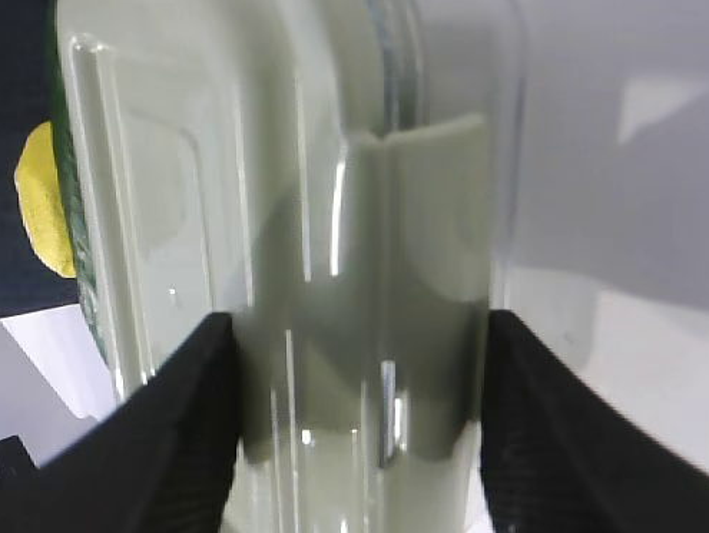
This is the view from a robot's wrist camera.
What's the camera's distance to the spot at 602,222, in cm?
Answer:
13.2 centimetres
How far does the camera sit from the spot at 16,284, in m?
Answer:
0.383 metres
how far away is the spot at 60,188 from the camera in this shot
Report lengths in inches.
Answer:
10.4 inches
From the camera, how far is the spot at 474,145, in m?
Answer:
0.093 metres
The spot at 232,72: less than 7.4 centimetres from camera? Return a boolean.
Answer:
false
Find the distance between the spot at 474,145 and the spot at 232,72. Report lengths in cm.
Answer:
3.4 centimetres
